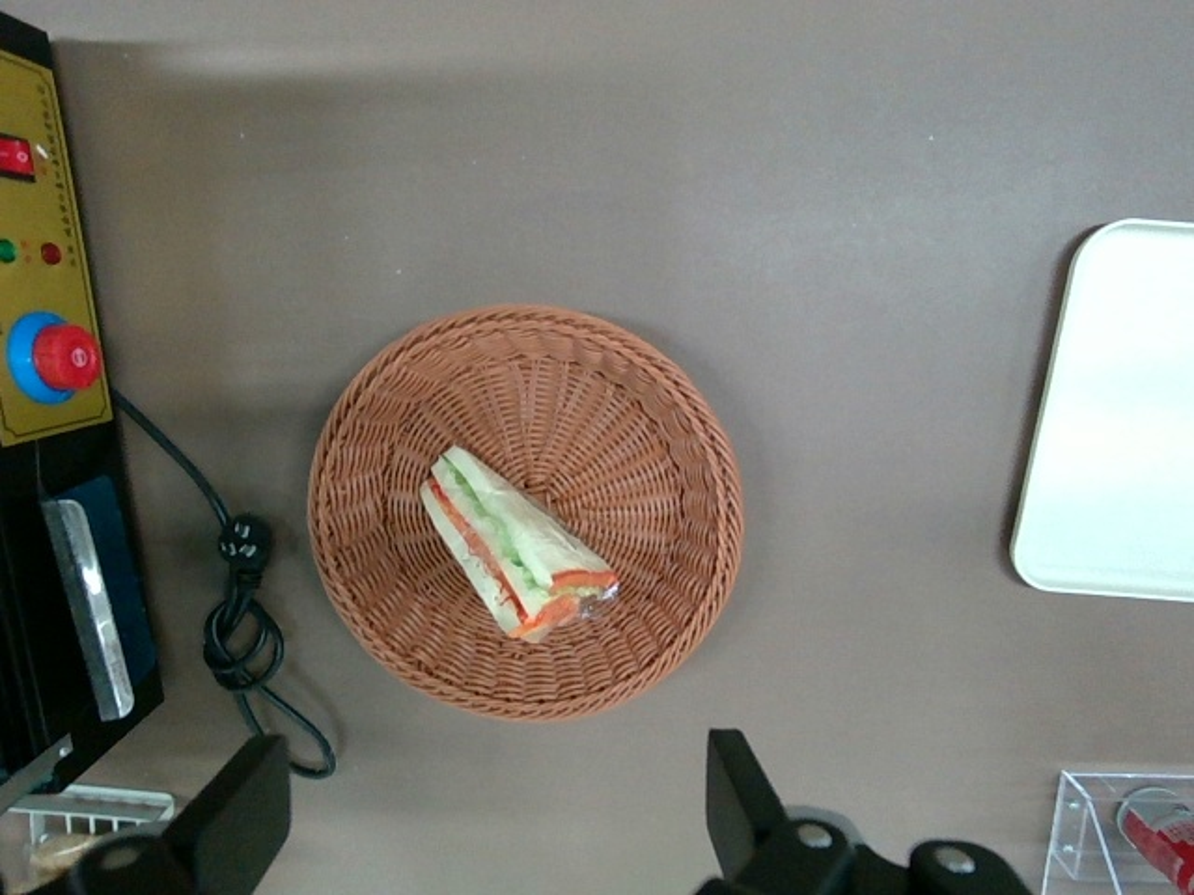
Could you tell me whether the basket would fit into a gap 71 centimeters wide? -> Yes.
What depth would a depth sensor at the camera report for the tray, in centimetres? Reply in plain English. -> I'd say 51.2 centimeters.
